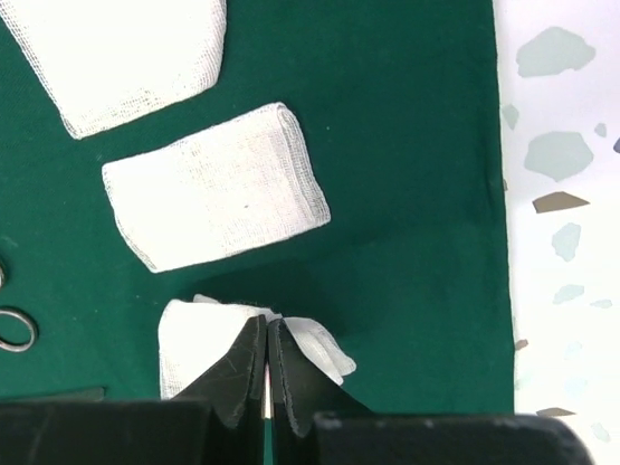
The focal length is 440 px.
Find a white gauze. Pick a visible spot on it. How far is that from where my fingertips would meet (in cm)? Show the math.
Where the fingertips would meet: pixel (267, 328), depth ≈ 14.9 cm
White gauze: pixel (229, 190), depth ≈ 15.8 cm
Ahead = object depth − fingertip depth = 15.8 − 14.9 = 0.9 cm
Right of the fingertips ≈ -1.4 cm
Down from the fingertips ≈ -4.8 cm
Total distance = √(ahead² + right² + down²) = √(0.9² + (-1.4)² + (-4.8)²) = 5.1 cm
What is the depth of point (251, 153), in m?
0.150
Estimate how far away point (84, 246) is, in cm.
17.8
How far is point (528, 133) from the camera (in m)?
0.143
